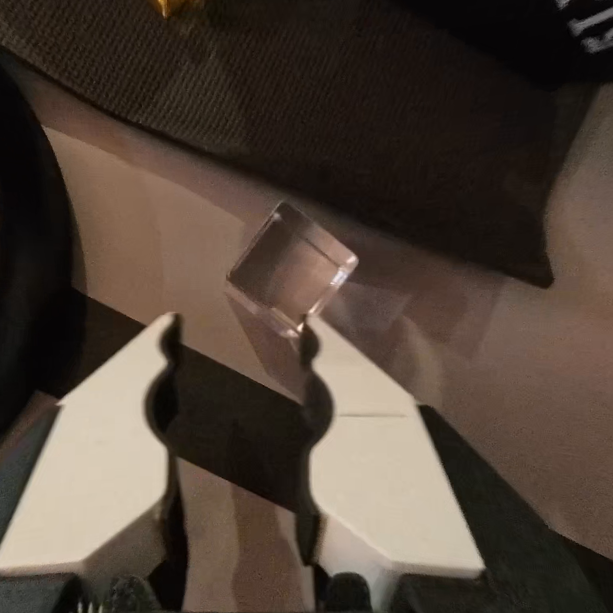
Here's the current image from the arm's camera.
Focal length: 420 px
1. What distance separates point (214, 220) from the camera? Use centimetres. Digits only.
19.8
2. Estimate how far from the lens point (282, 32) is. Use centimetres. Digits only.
20.6
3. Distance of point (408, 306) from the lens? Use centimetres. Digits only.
21.6
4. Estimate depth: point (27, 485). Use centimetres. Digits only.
6.5
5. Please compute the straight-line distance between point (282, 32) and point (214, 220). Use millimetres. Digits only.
88
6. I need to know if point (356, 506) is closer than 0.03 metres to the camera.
No
